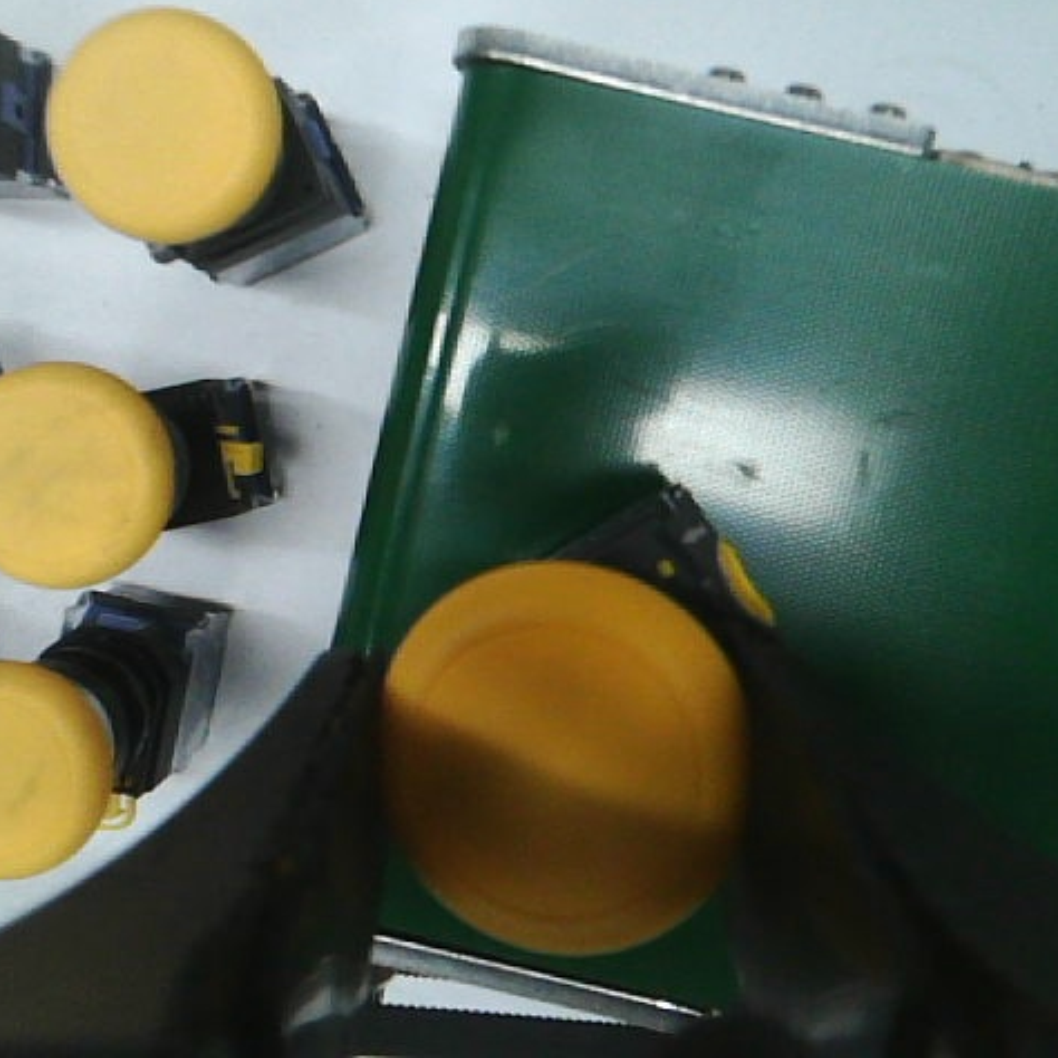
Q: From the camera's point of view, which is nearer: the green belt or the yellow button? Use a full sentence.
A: Between the yellow button and the green belt, the nearer to the camera turns out to be the yellow button.
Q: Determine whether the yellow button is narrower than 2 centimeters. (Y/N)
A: N
